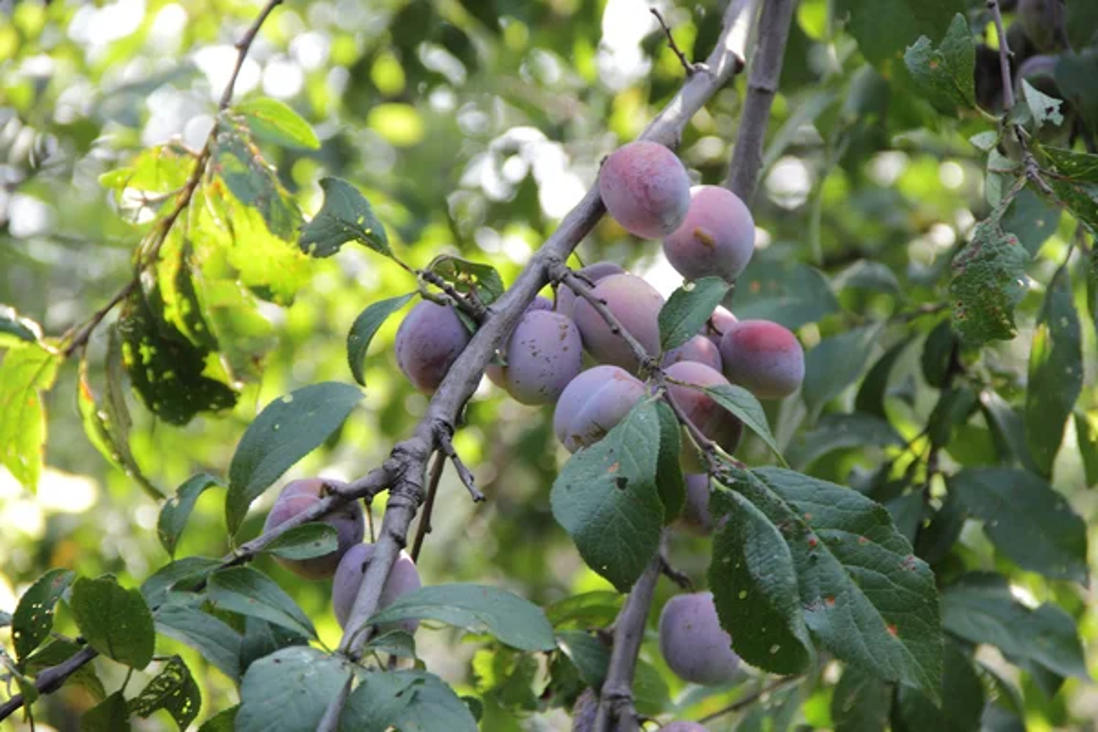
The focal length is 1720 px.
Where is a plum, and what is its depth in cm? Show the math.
Position in the image: (335, 520)
Edge pixels: (290, 482), (339, 560)
Size in the image = √((339 - 290)² + (560 - 482)²) = 92 px
Actual size ≈ 3.5 cm
Depth = focal length × actual size / size in the image = 1720 × 3.5 / 92 = 65.4 cm
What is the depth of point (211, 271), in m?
0.861
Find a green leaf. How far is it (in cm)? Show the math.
Position in the image: (851, 577)
Edge pixels: (764, 469), (939, 696)
Size in the image = √((939 - 764)² + (696 - 469)²) = 287 px
Actual size ≈ 10.1 cm
Depth = focal length × actual size / size in the image = 1720 × 10.1 / 287 = 60.5 cm
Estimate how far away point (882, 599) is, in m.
0.602
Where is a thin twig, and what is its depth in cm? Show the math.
Position in the image: (429, 504)
Edge pixels: (414, 560), (441, 452)
Size in the image = √((441 - 414)² + (560 - 452)²) = 111 px
Actual size ≈ 4.3 cm
Depth = focal length × actual size / size in the image = 1720 × 4.3 / 111 = 66.6 cm
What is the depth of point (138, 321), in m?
0.862
